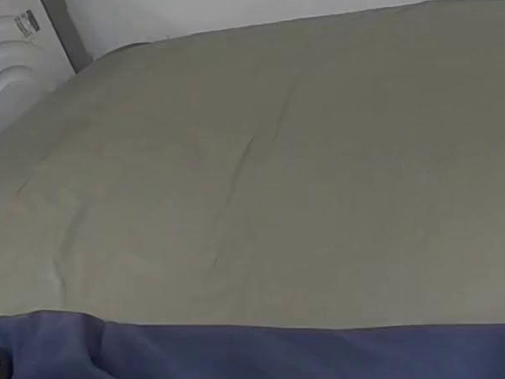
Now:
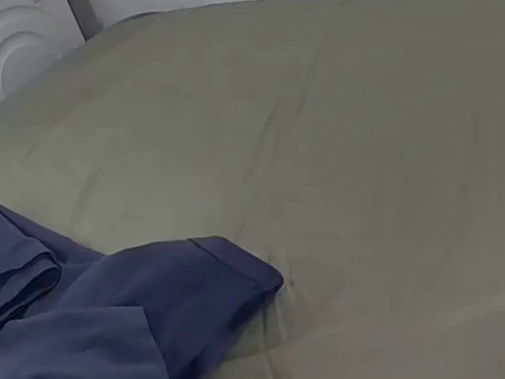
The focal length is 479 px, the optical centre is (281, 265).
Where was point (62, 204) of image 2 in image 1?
[54, 237]
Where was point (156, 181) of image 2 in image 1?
[142, 211]
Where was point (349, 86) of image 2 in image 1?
[325, 111]
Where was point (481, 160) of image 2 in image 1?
[452, 177]
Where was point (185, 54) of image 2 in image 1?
[170, 85]
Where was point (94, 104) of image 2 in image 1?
[83, 137]
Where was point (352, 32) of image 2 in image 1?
[330, 56]
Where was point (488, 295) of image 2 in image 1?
[456, 308]
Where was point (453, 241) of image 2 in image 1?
[423, 258]
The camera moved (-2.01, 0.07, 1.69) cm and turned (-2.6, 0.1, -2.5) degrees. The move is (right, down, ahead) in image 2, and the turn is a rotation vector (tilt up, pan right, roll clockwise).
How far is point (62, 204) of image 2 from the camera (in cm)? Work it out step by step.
In image 1: (54, 237)
Lens distortion: too large to triangulate
Depth ≈ 53.8 cm
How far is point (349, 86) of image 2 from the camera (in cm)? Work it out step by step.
In image 1: (325, 111)
Lens distortion: too large to triangulate
Depth ≈ 57.8 cm
